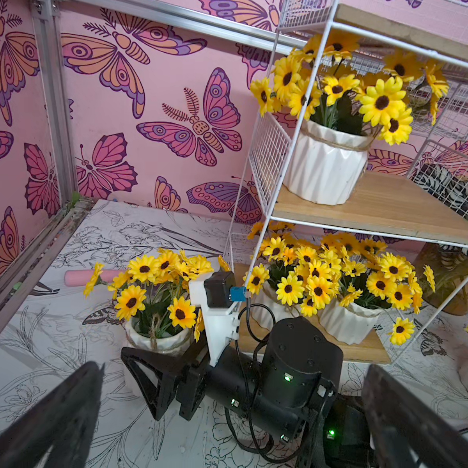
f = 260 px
The sunflower pot located at [329, 158] sideways from the fingers: how far in inches? Count right as positive.

+4.2

The rack located at [444, 210] sideways from the fingers: how far in inches? Use signs: + is right.

+12.1

The pink handle sideways from the fingers: how far in inches? Count right as positive.

-10.4

Please estimate how far the pink handle lies ahead of the gripper tips along its pointing axis. Answer in inches.

11.9

The sunflower pot located at [329, 158]: still ahead of the fingertips after they advance 4 inches in the direction they face? Answer yes or no.

Yes.

Given the gripper's current pointing direction, how far ahead of the fingertips is the rack located at [444, 210] in inches?

11.3

In the image, to point at the sunflower pot located at [329, 158], up or down for the end effector?

up

